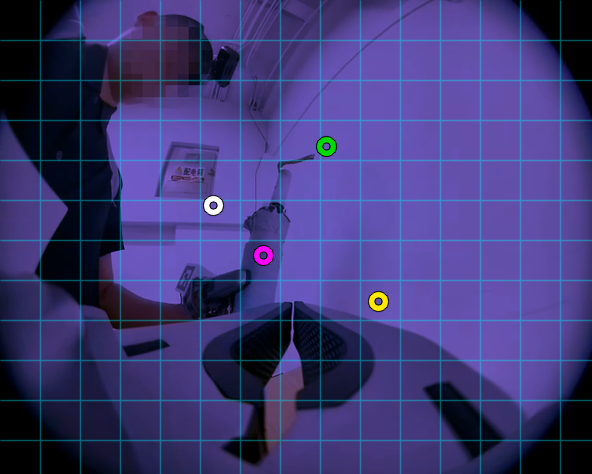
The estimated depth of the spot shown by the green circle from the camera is 63.3 centimetres.
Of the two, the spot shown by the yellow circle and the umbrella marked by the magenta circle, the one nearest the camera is the umbrella marked by the magenta circle.
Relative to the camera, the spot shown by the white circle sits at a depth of 99.8 centimetres.
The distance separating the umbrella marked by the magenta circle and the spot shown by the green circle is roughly 67.2 centimetres.
